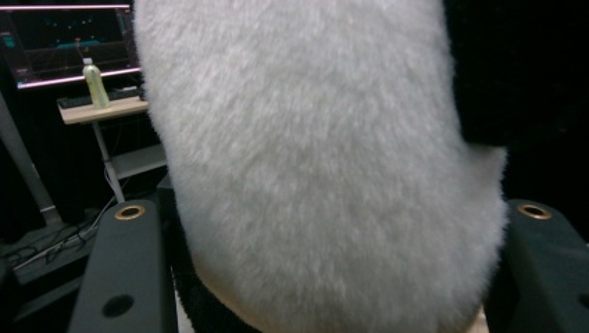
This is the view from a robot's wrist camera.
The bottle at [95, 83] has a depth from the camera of 54.5 in.
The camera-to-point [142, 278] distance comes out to 2.4 in.
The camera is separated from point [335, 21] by 2.1 in.
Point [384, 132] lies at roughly 2.2 in from the camera.
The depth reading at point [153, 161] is 78.7 in.
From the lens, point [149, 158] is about 77.9 in away.
